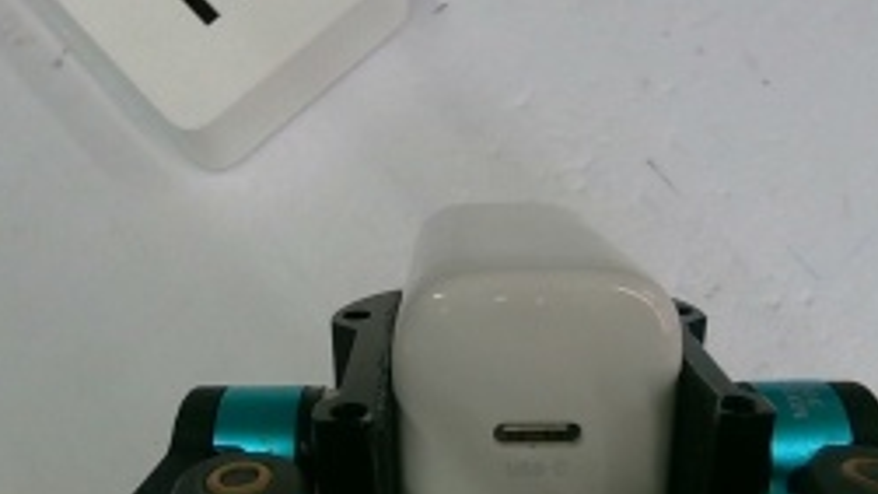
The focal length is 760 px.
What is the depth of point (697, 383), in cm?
8.6
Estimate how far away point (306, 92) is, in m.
0.236
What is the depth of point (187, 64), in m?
0.214
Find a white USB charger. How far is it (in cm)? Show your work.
Location: (536, 327)
Opposite edges: (400, 444), (669, 444)
Apparent size = 669 - 400 = 269 px
True size ≈ 3.2 cm
Depth = focal length * true size / apparent size = 760 * 3.2 / 269 = 9.0 cm
